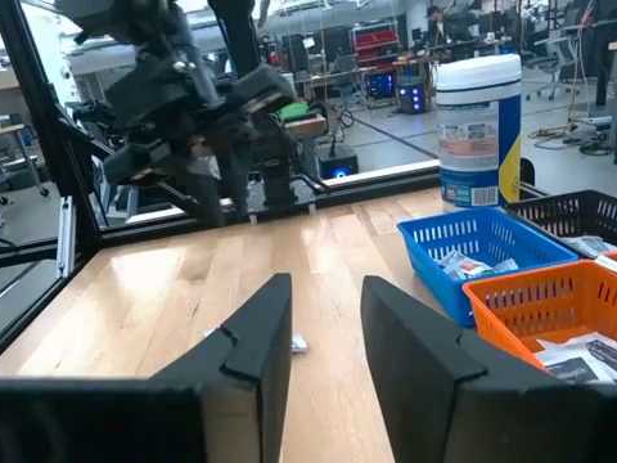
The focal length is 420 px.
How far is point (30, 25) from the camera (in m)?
0.612
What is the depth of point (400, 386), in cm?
7.8
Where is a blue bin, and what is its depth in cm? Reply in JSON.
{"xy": [478, 232], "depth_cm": 50.4}
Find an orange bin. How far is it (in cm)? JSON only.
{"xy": [555, 302], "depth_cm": 36.3}
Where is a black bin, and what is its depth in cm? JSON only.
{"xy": [581, 212], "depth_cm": 50.5}
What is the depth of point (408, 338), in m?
0.074
